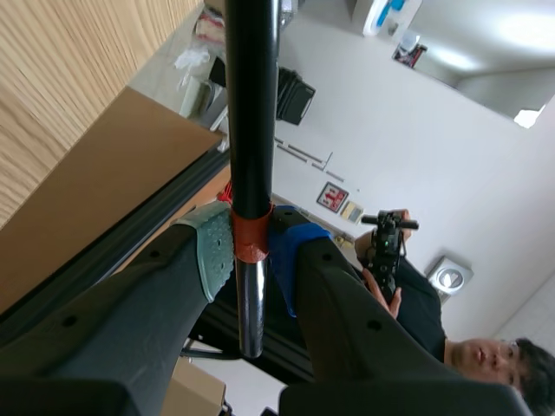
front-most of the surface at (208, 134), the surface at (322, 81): surface at (208, 134)
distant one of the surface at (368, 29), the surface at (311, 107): surface at (311, 107)
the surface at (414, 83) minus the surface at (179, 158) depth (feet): 5
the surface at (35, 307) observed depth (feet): 1
